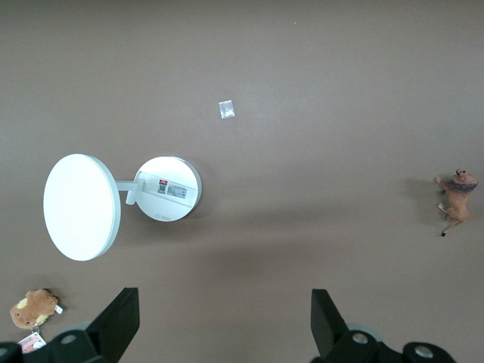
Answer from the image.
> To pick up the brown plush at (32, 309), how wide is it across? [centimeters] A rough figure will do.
Roughly 6 centimeters
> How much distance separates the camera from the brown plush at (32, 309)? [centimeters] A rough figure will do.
Roughly 56 centimeters
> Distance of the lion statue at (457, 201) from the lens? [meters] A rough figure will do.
Roughly 0.50 meters
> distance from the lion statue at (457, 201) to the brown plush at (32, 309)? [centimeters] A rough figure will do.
Roughly 81 centimeters
